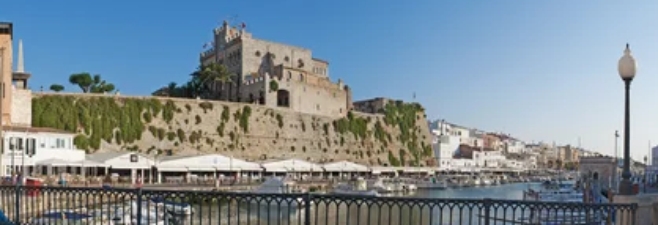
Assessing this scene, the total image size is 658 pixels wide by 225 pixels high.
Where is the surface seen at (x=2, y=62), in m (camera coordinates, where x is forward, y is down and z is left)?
(51.44, -4.49, 29.04)

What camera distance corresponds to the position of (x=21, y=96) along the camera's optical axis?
186ft

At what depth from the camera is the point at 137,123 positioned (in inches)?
2662

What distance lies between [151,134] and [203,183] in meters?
15.9

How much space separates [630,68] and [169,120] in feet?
212

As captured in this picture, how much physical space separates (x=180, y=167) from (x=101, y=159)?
7.31 m

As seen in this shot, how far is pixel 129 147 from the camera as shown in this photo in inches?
2618

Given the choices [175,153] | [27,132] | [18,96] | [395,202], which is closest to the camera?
[395,202]

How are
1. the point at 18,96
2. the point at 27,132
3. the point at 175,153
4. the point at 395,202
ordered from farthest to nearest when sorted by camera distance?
the point at 175,153, the point at 18,96, the point at 27,132, the point at 395,202

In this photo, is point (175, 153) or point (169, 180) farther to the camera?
point (175, 153)

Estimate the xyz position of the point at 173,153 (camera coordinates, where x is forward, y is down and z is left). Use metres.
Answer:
(70.67, 4.90, 18.58)

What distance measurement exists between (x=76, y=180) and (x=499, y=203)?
4157cm

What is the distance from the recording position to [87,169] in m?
53.5

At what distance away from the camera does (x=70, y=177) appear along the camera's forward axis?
4532 centimetres

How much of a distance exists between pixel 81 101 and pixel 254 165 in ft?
65.8

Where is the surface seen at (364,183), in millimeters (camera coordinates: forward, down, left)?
(69177, 8116, -3985)

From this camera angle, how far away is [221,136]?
254ft

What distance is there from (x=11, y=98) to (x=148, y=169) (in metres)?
14.8

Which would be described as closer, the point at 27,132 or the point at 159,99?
the point at 27,132

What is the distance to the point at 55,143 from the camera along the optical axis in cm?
4965

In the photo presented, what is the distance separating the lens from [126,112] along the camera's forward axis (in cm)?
6718

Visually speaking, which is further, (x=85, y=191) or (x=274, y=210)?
(x=274, y=210)

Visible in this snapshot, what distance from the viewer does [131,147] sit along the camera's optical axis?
2623 inches
